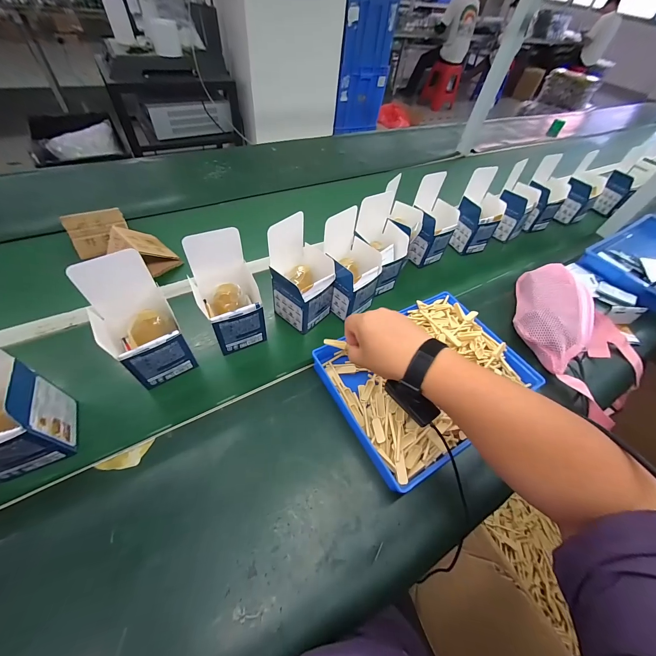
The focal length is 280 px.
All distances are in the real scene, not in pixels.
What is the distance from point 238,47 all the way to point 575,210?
6.811 feet

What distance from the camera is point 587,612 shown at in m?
0.205

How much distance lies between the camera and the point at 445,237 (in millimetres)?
651

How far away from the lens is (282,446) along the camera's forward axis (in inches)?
16.10

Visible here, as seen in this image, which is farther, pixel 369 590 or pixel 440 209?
pixel 440 209

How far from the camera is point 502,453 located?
0.940 ft

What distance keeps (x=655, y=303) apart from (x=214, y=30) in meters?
2.442

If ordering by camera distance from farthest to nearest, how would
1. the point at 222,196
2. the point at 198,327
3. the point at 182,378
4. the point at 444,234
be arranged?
the point at 222,196 → the point at 444,234 → the point at 198,327 → the point at 182,378

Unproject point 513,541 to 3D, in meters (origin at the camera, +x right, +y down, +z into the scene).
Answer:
(0.406, 0.469, 0.614)

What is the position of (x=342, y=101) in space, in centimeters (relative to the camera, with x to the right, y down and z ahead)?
(10.7, -168.0, 207.4)

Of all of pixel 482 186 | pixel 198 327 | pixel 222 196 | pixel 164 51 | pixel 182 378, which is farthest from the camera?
pixel 164 51

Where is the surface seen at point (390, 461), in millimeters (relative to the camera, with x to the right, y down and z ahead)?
(82, 176, 368)

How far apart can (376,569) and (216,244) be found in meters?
0.472

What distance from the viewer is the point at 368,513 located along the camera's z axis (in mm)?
361

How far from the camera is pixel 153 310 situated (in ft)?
1.344

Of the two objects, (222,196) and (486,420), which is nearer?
(486,420)

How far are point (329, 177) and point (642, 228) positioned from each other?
982 mm

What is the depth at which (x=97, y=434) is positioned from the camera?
1.465 feet

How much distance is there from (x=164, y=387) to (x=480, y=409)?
1.483ft

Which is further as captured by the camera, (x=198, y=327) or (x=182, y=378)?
(x=198, y=327)

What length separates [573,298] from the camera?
556 millimetres

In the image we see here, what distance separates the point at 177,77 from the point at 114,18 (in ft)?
1.349

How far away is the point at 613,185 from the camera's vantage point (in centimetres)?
91.9
